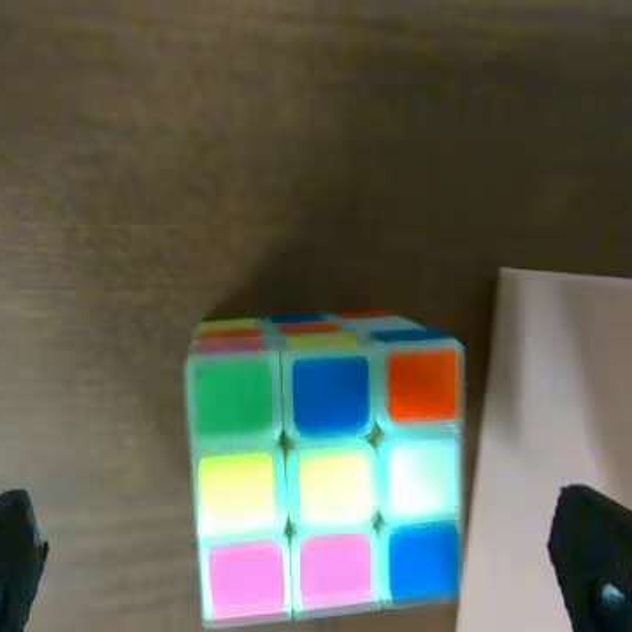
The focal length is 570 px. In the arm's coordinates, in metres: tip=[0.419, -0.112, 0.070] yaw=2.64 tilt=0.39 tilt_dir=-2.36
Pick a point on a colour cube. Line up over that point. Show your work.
Colour cube: at (325, 392)
Where the gripper would land: (286, 474)
Offset right in the picture ≈ 0.008 m
Offset up in the picture ≈ 0.017 m
Picture right, in the arm's axes = (cos(yaw), sin(yaw)) = (cos(2.64), sin(2.64)) = (-0.877, 0.481)
Picture up, in the arm's axes = (-sin(yaw), cos(yaw)) = (-0.481, -0.877)
Move = offset right · picture right + offset up · picture up = 0.008 · (-0.877, 0.481) + 0.017 · (-0.481, -0.877) = (-0.015, -0.011) m
Goal = tip + move = (0.419, -0.112) + (-0.015, -0.011) = (0.404, -0.123) m
Length of the move = √((-0.015)² + (-0.011)²) = 0.019 m
Already lined up (within 0.02 m)? 0.019 < 0.02, so yes
